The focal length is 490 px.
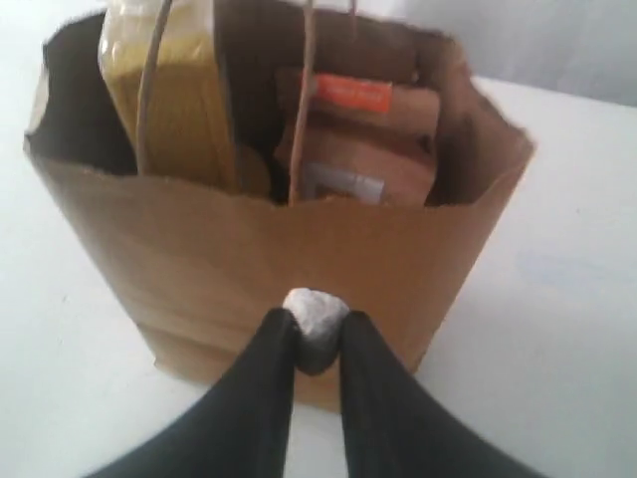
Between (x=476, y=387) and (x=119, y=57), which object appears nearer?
(x=119, y=57)

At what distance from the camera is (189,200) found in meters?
0.22

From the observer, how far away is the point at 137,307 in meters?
0.34

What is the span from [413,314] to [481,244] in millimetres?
56

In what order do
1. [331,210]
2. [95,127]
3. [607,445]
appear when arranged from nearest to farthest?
[331,210]
[95,127]
[607,445]

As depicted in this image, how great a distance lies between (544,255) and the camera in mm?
496

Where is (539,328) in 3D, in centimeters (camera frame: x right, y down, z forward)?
(20.3, 10.1, 45.1)

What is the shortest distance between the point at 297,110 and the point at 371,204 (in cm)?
17.3

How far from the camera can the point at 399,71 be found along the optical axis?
12.02 inches

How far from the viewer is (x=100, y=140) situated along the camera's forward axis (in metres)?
0.29

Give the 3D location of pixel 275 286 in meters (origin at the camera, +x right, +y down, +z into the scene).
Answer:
(-0.023, 0.037, 0.262)

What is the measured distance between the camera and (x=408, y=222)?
0.21 metres

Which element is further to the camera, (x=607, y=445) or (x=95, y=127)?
(x=607, y=445)

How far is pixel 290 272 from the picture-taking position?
0.25 meters

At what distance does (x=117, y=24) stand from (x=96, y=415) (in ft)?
1.09

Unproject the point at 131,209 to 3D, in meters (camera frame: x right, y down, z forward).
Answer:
(-0.089, -0.004, 0.237)

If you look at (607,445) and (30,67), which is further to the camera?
(30,67)

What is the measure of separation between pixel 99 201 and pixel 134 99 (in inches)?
2.10

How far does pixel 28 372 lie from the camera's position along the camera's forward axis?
45.1cm

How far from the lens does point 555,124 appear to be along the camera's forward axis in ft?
1.98

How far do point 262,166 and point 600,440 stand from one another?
34.3cm

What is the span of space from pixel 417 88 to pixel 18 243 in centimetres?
47.1

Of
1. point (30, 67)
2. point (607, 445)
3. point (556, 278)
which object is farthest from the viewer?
point (30, 67)
